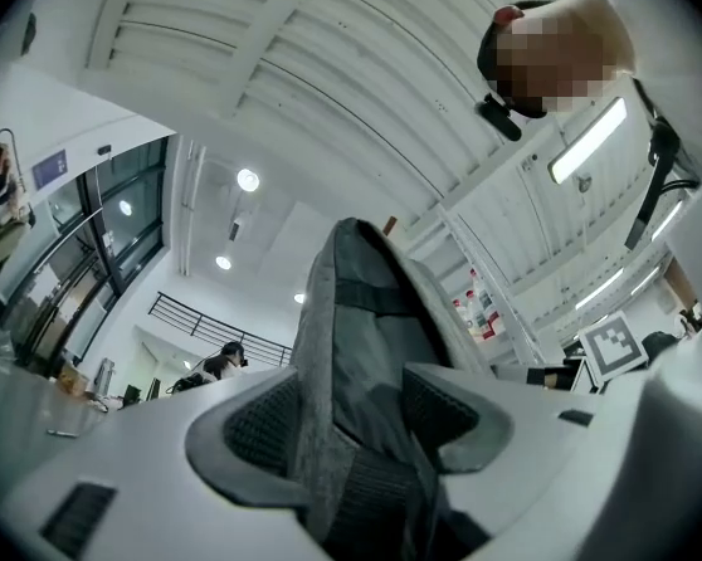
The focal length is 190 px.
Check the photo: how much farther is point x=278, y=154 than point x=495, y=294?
~0.90 meters
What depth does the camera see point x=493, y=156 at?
~1.16 meters
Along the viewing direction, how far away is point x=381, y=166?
~1.39 meters
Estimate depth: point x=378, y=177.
~1.46 meters
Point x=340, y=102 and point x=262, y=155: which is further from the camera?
point x=262, y=155
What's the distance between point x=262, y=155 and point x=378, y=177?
~0.95 meters
